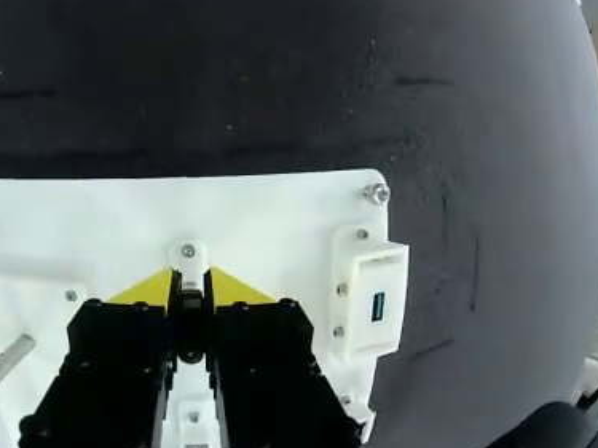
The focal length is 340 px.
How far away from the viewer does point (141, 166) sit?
12.9 cm

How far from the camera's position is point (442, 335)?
0.195 metres

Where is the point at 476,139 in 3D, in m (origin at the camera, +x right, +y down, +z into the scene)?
(0.115, -0.045, 0.189)

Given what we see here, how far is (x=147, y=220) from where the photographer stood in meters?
0.126

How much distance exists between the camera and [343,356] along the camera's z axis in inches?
5.55

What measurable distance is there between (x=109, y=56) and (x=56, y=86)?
0.094 ft

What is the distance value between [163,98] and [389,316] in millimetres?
137

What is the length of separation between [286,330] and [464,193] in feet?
0.503

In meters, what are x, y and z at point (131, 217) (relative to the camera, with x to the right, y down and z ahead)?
(-0.066, -0.001, 0.124)

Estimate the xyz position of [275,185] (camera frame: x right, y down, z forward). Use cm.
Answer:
(-1.0, -1.6, 14.1)

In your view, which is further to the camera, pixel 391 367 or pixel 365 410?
pixel 391 367

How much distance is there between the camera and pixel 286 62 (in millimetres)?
145

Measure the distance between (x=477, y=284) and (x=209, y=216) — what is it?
0.581ft

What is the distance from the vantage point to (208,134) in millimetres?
137

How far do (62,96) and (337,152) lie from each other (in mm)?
130

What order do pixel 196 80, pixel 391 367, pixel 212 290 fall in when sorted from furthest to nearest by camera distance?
pixel 391 367, pixel 196 80, pixel 212 290

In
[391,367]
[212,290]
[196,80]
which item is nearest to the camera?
[212,290]

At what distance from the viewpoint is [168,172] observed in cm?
13.3

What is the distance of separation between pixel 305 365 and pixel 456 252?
0.493 feet

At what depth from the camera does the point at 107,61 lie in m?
0.118

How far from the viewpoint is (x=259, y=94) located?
0.142m

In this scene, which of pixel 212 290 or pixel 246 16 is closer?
pixel 212 290

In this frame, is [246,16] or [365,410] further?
[365,410]
